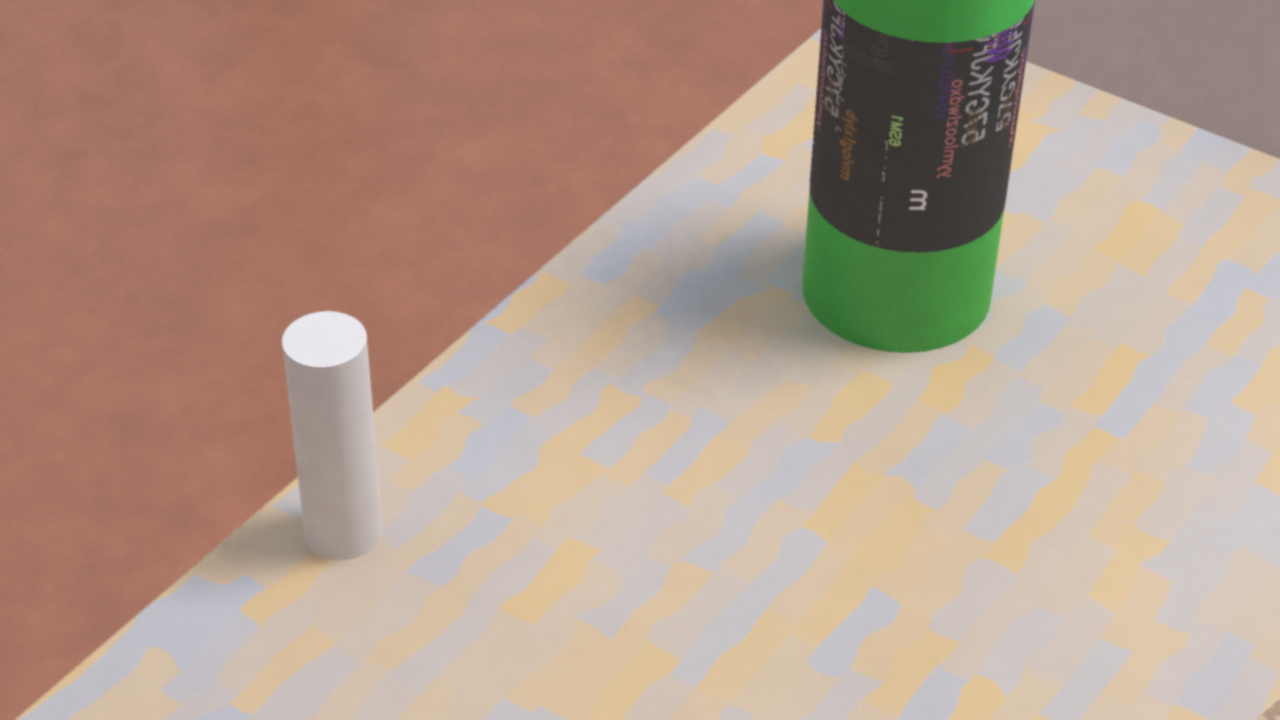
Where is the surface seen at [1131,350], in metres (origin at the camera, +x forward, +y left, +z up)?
(0.744, -0.152, 0.003)

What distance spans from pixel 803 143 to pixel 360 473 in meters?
0.237

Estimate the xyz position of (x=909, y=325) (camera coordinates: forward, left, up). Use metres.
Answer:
(0.734, -0.082, 0.011)

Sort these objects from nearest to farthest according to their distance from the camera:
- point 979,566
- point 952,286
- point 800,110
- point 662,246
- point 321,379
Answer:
point 321,379, point 979,566, point 952,286, point 662,246, point 800,110

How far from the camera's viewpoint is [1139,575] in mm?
673

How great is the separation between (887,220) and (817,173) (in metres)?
0.028

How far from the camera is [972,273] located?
72.9 cm

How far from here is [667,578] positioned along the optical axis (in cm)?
67.0

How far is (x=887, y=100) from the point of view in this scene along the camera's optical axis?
681mm

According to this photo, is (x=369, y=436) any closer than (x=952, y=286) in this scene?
Yes

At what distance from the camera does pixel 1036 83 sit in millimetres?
849

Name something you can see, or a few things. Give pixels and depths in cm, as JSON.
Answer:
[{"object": "cylinder", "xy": [333, 434], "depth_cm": 64.1}]

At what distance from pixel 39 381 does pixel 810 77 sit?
51.17 inches

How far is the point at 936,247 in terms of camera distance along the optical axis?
71.4cm

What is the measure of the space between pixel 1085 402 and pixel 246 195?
1.570 m

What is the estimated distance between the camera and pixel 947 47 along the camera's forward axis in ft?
2.184

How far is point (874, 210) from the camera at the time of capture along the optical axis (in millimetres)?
708

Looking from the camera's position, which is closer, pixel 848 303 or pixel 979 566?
pixel 979 566
